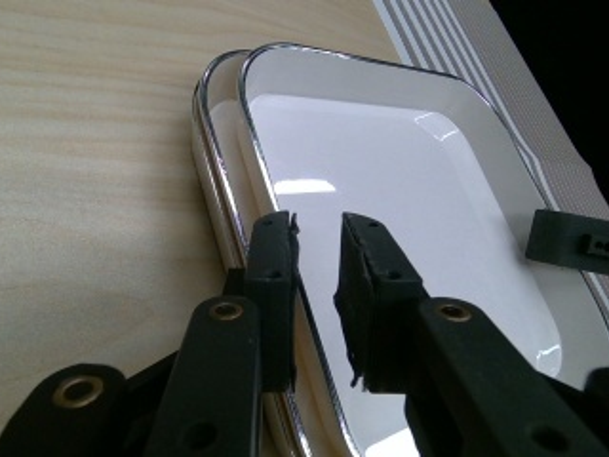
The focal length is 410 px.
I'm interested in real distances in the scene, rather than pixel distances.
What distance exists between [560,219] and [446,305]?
156 mm

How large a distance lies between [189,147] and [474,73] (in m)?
0.317

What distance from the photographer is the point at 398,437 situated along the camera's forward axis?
125mm

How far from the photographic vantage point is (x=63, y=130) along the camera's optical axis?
0.119m

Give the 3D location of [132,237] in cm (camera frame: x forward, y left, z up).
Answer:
(11.9, 5.1, -0.3)

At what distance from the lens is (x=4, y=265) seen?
9.6cm

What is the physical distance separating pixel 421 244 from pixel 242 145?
0.106m

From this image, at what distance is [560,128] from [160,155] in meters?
0.481

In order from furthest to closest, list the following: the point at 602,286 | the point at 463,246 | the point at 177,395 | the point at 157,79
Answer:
the point at 602,286 → the point at 463,246 → the point at 157,79 → the point at 177,395

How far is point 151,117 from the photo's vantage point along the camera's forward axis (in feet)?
0.460

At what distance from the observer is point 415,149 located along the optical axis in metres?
0.209

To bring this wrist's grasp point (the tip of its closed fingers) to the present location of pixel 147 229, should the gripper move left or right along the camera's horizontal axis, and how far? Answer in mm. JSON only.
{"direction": "left", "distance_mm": 51}

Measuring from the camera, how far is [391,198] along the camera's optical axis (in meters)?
0.189

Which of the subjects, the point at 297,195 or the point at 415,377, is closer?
the point at 415,377

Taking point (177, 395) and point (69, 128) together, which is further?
point (69, 128)

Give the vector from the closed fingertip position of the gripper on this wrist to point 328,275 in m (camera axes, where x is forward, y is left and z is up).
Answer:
(0.037, -0.005, -0.009)

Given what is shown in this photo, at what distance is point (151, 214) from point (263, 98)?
0.074 m

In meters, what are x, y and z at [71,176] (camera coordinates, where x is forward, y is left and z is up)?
(0.115, 0.067, 0.015)

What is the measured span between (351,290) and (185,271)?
0.191ft

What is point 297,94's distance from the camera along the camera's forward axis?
17.9 centimetres

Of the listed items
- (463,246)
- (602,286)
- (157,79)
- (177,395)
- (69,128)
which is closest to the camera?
(177,395)

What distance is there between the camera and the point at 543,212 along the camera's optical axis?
0.201 meters

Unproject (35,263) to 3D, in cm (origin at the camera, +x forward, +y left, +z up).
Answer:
(10.0, 6.8, -0.9)

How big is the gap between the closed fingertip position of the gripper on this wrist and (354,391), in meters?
0.044

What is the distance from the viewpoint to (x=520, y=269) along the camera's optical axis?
0.208 m

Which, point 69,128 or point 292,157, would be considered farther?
point 292,157

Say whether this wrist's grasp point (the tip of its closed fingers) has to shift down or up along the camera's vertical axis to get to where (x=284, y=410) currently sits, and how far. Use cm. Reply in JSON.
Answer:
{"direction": "down", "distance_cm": 3.0}
